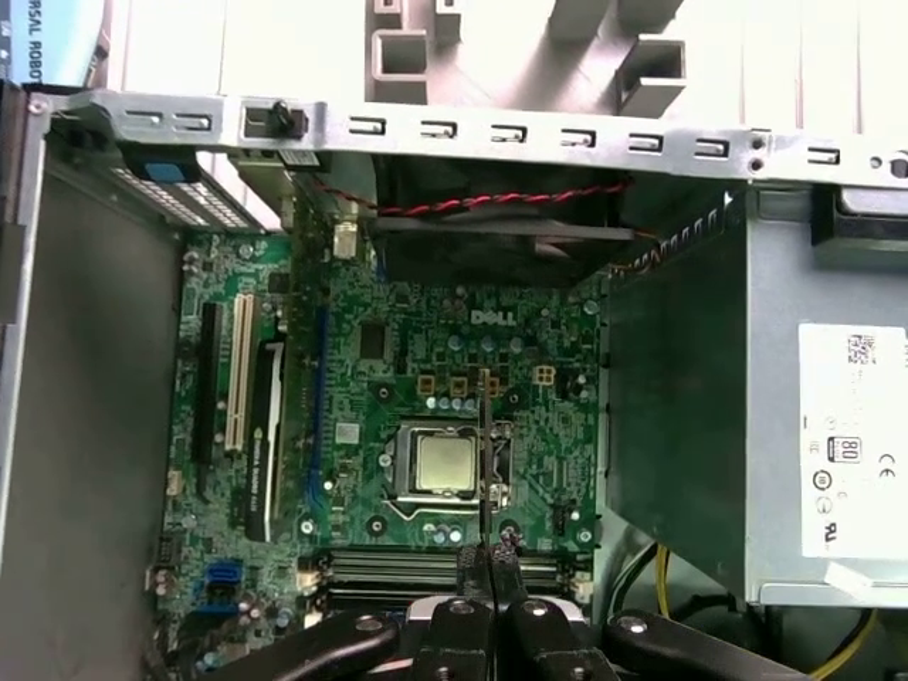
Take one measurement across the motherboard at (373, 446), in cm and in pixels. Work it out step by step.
Real size ~ 24.5 cm
Edge pixels: (172, 436), (600, 458)
Size in pixels = sqrt((600 - 172)**2 + (458 - 436)**2) = 429 px
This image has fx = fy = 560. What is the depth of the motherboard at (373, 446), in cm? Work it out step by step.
Distance = focal length * real size / size in pixels = 560 * 24.5 / 429 = 32.0 cm
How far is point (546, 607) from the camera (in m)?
0.12
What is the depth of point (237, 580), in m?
0.31
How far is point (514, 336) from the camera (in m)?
0.33
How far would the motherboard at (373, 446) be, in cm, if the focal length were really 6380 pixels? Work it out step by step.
Distance = focal length * real size / size in pixels = 6380 * 24.5 / 429 = 364.4 cm
